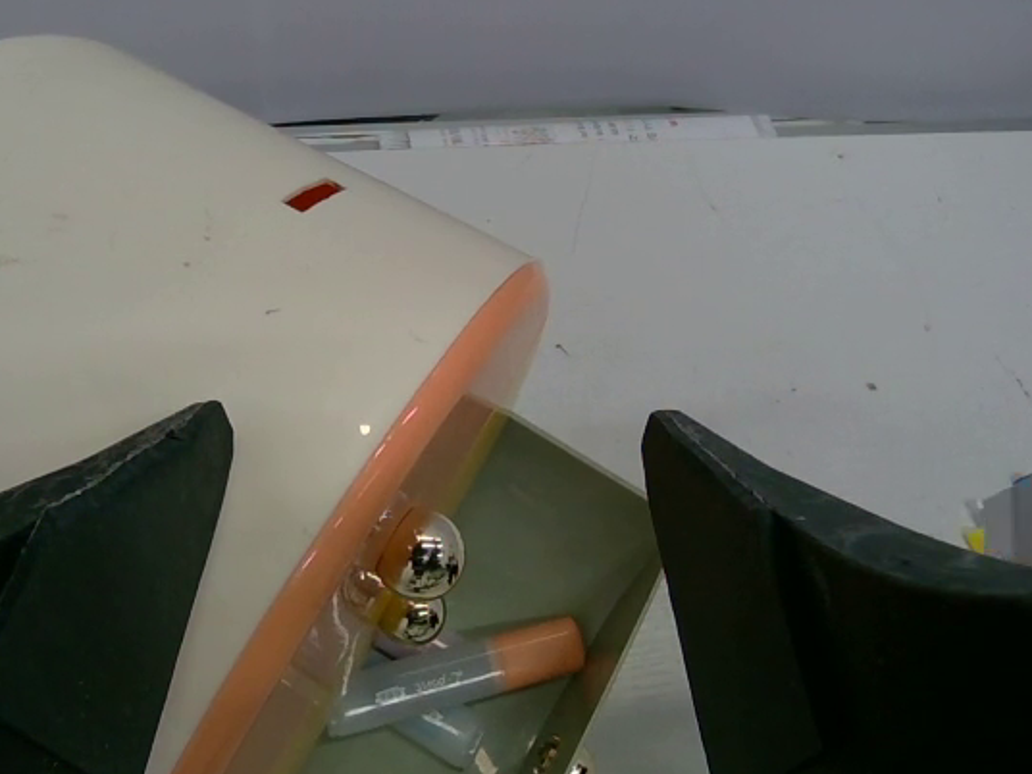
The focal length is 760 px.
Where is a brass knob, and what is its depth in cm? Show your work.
Position in the image: (422, 559)
Edge pixels: (406, 595), (444, 517)
Size in the image = sqrt((444 - 406)^2 + (595 - 517)^2) = 87 px
Actual size ≈ 2.1 cm
Depth = focal length * actual size / size in the image = 760 * 2.1 / 87 = 18.3 cm
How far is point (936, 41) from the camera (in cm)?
58.5
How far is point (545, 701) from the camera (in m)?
0.350
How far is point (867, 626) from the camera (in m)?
0.068
